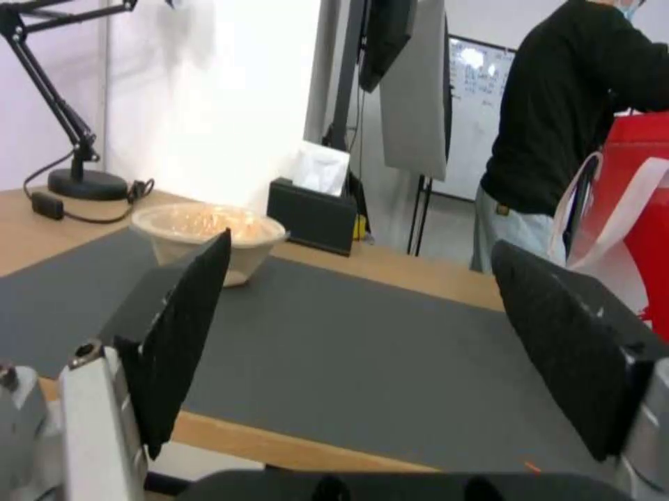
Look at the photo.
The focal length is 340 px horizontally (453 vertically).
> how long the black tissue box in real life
~19.3 cm
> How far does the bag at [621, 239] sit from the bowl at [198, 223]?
~54.9 cm
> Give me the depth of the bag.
~37.9 cm
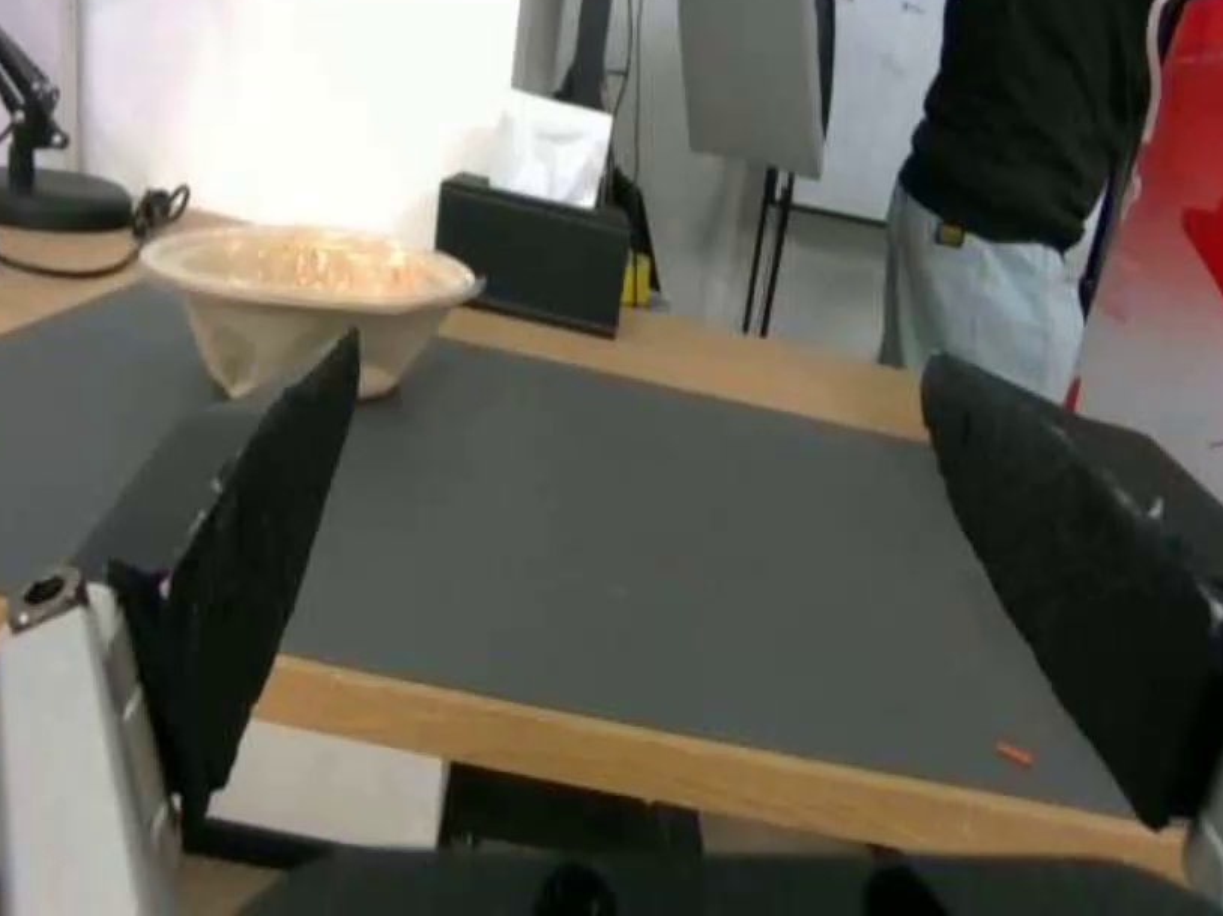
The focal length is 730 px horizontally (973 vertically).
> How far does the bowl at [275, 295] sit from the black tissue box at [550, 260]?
~37.4 cm
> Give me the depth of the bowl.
~40.1 cm
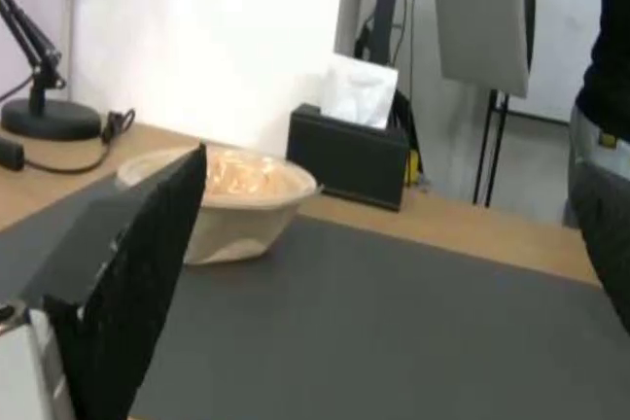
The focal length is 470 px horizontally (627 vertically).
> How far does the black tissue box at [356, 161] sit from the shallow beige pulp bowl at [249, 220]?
~32.2 cm
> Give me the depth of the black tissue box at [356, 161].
~76.8 cm
